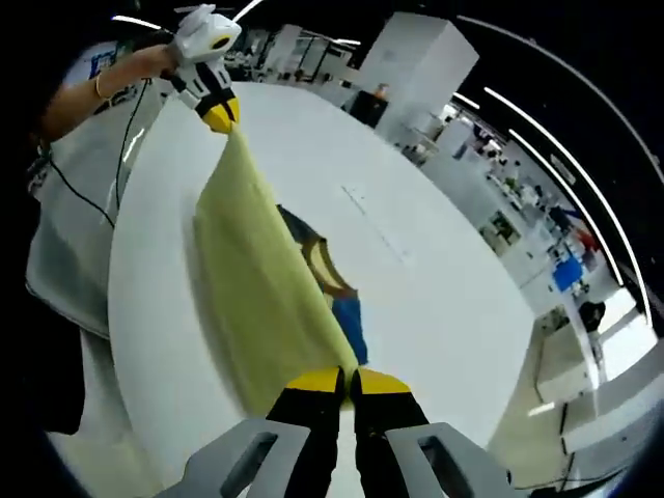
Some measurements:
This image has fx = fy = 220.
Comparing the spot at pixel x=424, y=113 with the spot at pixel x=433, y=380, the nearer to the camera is the spot at pixel x=433, y=380.
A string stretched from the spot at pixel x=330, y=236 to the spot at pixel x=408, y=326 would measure 0.232 m.
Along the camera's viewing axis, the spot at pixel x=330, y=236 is 0.441 m out.
